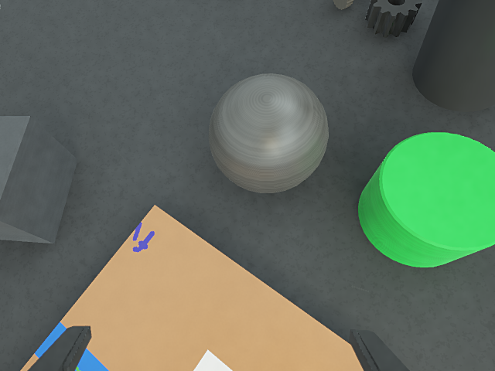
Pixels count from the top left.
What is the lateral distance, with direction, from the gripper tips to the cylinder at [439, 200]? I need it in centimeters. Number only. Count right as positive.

+8.3

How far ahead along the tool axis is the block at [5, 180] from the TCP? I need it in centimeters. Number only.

5.9

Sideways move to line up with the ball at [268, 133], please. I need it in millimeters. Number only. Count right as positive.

+19

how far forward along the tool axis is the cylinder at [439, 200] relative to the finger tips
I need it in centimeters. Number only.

4.2

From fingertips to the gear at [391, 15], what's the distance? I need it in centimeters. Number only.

19.4

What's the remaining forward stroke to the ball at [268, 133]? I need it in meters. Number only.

0.052

